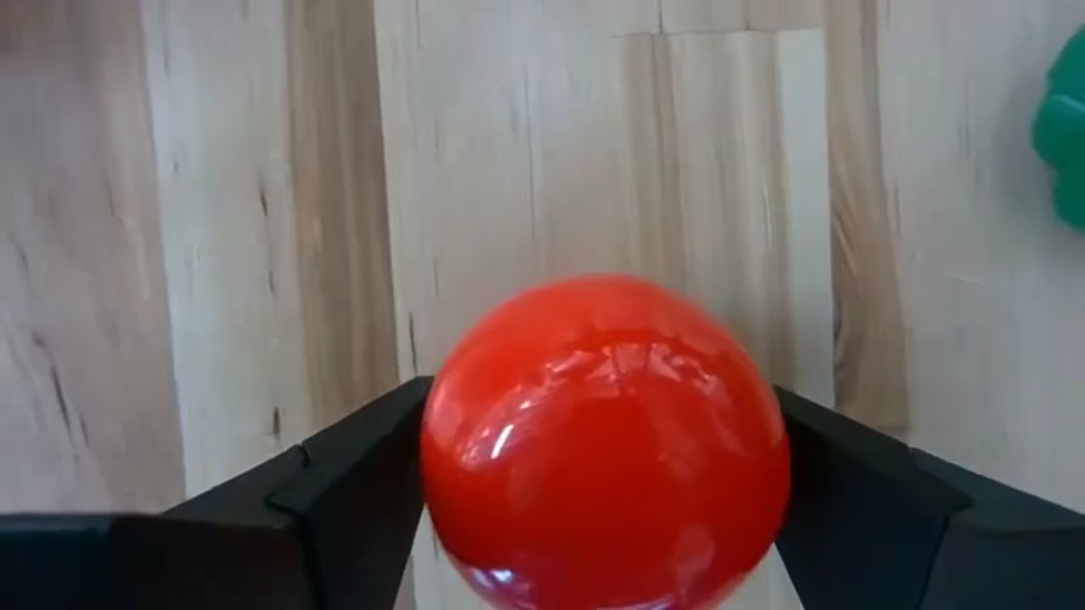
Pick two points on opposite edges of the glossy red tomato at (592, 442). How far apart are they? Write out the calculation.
Physical size ≈ 5.0 cm
Edge pixels: (422, 445), (785, 440)
Size in pixels = √((785 - 422)² + (445 - 440)²) = 363 px
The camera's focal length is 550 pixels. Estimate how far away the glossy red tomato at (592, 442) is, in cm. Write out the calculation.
Distance = focal length × physical size / size in pixels = 550 × 5.0 / 363 = 7.6 cm
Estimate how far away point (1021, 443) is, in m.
0.11
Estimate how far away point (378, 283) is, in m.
0.10
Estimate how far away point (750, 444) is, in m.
0.07
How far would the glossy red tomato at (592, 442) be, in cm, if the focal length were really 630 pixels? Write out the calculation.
Distance = focal length × physical size / size in pixels = 630 × 5.0 / 363 = 8.7 cm
